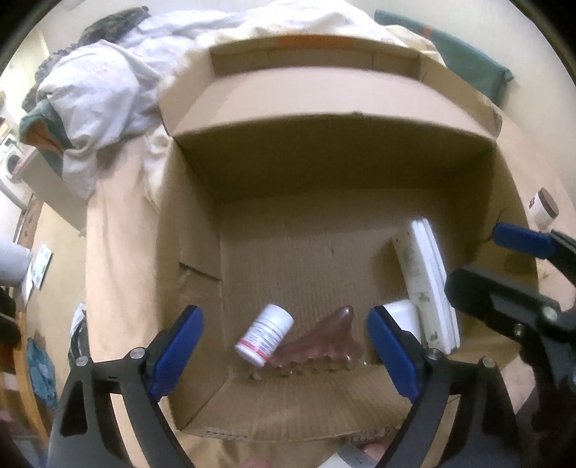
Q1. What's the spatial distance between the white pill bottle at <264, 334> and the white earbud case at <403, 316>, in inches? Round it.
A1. I get 5 inches.

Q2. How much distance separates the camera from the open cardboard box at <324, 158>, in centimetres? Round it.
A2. Roughly 16 centimetres from the viewpoint.

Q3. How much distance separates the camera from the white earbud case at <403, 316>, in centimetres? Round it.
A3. I'd say 17 centimetres.

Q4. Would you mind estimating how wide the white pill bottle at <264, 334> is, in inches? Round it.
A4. Something like 1 inch.

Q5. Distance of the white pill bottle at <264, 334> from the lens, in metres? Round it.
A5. Roughly 0.15 metres.

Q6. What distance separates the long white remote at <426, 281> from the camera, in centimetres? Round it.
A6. Looks like 16 centimetres.

